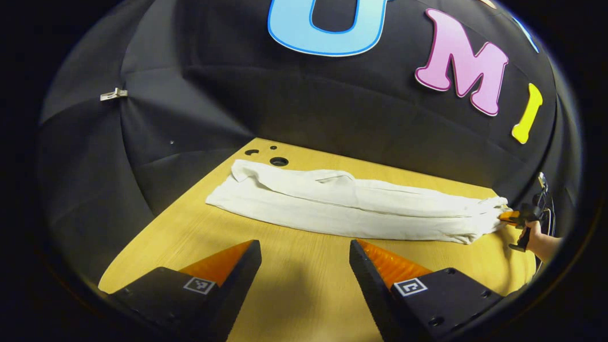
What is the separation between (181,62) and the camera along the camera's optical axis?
0.37m

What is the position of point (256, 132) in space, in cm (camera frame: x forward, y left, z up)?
(57.1, 15.7, 14.3)

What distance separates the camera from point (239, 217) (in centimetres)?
32.1

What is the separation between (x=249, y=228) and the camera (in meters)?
0.30

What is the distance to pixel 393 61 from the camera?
331 mm

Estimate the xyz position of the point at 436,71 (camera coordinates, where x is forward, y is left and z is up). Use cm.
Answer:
(31.1, -34.1, 28.5)

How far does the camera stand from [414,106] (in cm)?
40.1

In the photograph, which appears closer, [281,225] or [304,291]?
[304,291]

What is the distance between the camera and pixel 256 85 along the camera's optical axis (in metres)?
0.44

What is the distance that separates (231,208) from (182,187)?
361 mm

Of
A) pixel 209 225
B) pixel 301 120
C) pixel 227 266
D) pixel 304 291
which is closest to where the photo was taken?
pixel 227 266

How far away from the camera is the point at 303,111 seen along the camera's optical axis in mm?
491

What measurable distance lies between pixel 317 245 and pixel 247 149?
1.320 ft

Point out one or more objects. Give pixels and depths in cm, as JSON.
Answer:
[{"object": "table", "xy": [297, 295], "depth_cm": 19.9}]

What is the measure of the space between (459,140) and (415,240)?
16.08 inches

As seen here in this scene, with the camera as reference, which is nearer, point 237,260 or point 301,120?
point 237,260

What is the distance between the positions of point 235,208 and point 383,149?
0.46 m

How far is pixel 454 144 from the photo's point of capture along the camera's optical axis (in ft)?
1.46
